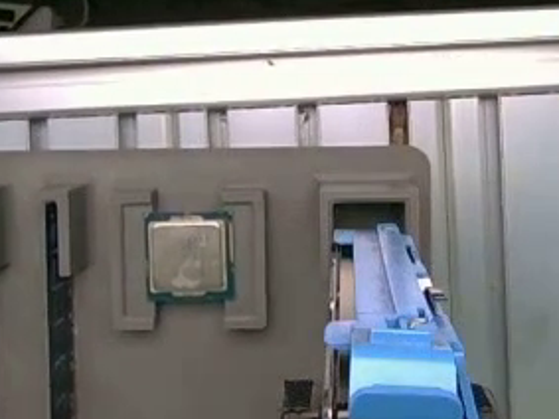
How far from the processor at column 186, row 259 is the disk at column 398, row 372 (inches)? -> approximately 8.2 in
How far is the spot at column 297, row 99 to the spot at column 546, row 255 (inches)? -> approximately 5.1 in
What depth does the camera see the spot at column 548, row 311 at (inches)? -> approximately 13.7 in
Along the viewing direction, how far away is the disk at column 398, row 372 (inches)? -> approximately 5.4 in
From the spot at column 532, row 335, how far is the spot at column 192, row 372 (inches)? -> approximately 5.9 in
Give me the depth of the processor at column 186, row 259. (in inches) -> approximately 13.2 in
How far is the spot at column 546, row 255 from where the picture was taken (inches)? -> approximately 13.5 in
Estimate depth: the spot at column 532, row 335. (in inches) -> approximately 13.8 in
